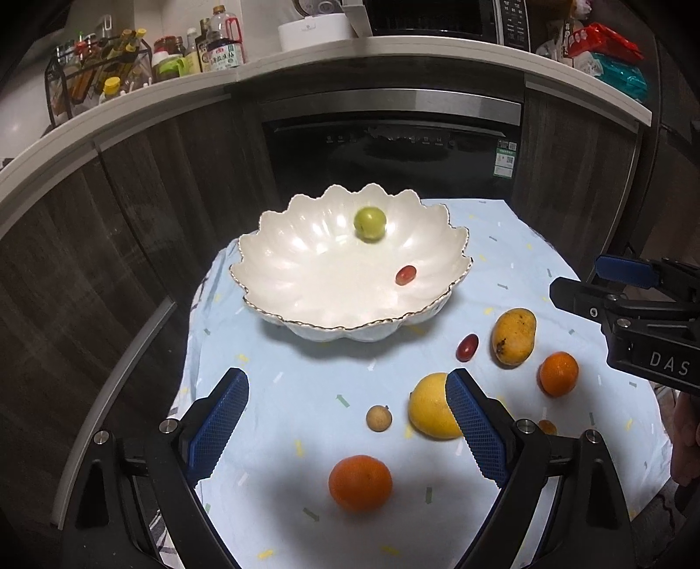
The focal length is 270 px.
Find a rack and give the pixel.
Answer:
[101,65]

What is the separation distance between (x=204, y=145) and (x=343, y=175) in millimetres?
332

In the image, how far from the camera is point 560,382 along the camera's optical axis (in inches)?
7.33

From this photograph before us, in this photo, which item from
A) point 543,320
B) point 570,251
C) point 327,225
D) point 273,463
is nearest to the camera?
point 273,463

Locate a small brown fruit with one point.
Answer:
[379, 419]

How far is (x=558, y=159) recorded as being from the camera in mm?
378

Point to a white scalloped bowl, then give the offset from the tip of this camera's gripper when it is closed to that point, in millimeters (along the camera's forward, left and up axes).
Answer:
[271,280], offset (202, 95, 56)

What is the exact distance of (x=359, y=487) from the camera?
0.491 ft

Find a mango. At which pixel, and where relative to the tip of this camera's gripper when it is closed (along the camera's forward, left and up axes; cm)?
(514, 335), offset (9.3, -16.4, -0.3)

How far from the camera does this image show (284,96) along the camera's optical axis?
0.47 metres

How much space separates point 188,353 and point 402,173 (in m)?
0.54

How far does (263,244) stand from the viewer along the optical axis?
1.138 ft

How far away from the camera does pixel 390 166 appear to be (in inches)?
21.42

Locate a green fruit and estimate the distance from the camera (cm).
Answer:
(370,223), 36.8 cm

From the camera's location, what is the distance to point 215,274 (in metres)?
0.37

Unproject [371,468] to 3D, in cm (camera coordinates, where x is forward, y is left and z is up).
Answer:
(16.3, -1.8, -12.1)

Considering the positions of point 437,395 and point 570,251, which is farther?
point 570,251

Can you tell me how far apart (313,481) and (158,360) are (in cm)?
42.9

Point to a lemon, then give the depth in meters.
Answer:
[431,414], 0.179 meters

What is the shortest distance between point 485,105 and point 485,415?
0.55 meters

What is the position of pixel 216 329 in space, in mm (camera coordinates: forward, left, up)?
(301, 159, -39)

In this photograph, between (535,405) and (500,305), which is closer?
(535,405)

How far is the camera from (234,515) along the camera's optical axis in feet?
0.51
